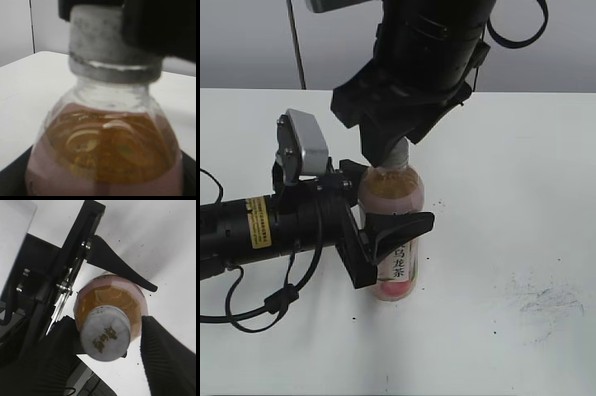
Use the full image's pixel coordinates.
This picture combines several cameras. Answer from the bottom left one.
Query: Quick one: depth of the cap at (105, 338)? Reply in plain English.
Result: The cap at (105, 338) appears at a camera distance of 10.9 centimetres.
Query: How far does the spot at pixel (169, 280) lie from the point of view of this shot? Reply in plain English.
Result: The image puts the spot at pixel (169, 280) at a depth of 30.9 centimetres.
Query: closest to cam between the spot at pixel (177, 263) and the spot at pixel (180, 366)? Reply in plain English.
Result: Comparing the spot at pixel (177, 263) and the spot at pixel (180, 366), the smaller distance from the camera belongs to the spot at pixel (180, 366).
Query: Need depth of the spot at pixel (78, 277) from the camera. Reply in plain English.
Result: From where the picture was taken, the spot at pixel (78, 277) is about 33.0 centimetres away.
